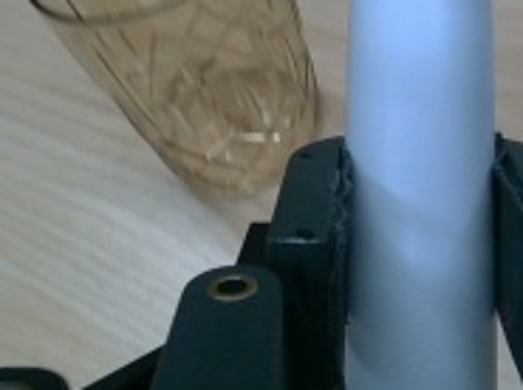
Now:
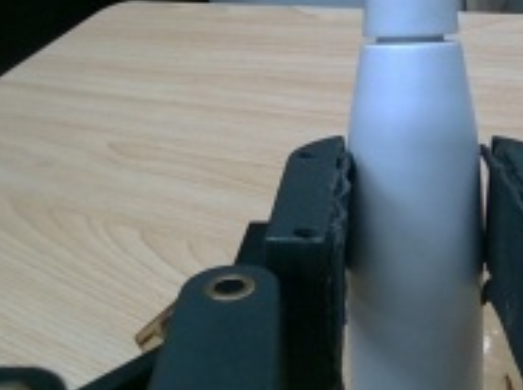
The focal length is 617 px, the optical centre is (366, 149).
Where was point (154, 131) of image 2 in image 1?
out of view
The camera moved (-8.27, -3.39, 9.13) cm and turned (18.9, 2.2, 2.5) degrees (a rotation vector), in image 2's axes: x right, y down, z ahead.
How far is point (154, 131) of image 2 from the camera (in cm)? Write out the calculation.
Same point in image 1: out of view, so can't triangulate
Depth by eye ≈ 35.9 cm
